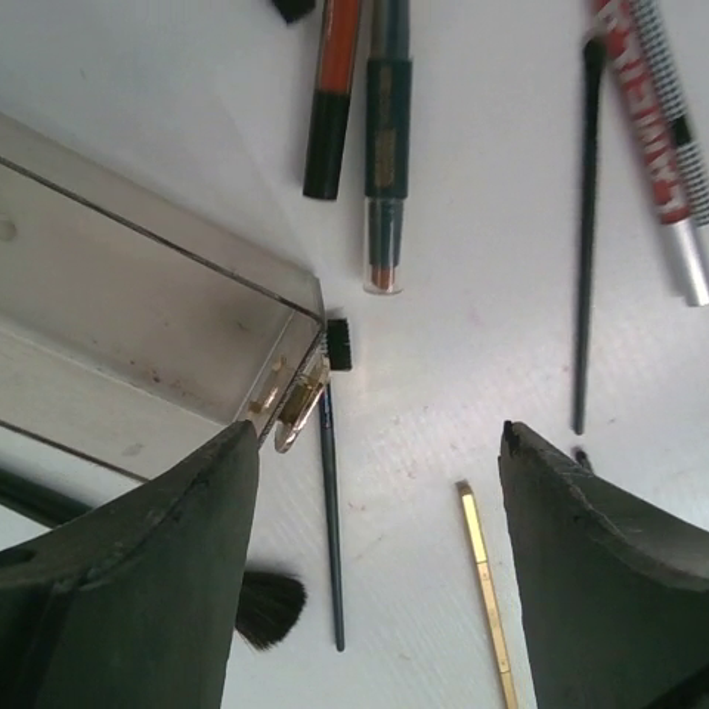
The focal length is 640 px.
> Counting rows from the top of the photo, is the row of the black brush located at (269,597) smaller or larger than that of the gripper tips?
larger
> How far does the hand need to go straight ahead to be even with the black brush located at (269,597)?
roughly 2.1 centimeters
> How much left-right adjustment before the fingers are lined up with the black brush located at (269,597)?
5.3 centimeters left
